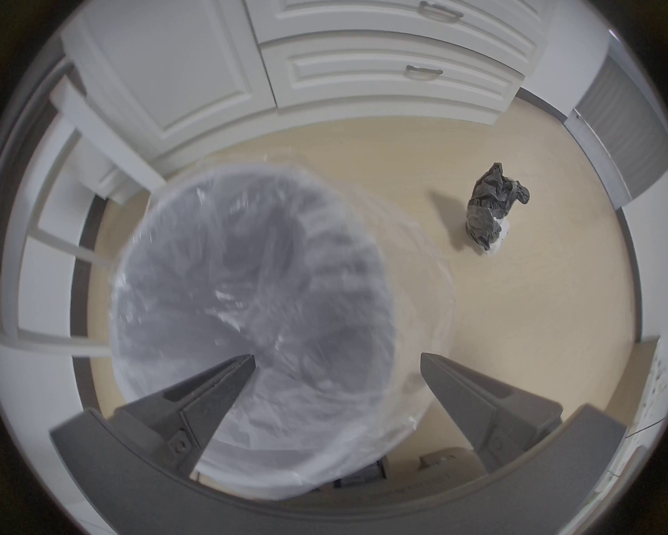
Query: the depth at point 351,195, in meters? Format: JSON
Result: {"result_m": 0.379}
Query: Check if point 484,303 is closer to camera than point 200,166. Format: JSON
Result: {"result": true}
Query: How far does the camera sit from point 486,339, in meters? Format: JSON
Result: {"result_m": 0.286}
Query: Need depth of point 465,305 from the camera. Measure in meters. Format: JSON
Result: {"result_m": 0.307}
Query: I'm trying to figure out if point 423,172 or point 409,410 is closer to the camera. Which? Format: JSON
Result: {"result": "point 409,410"}
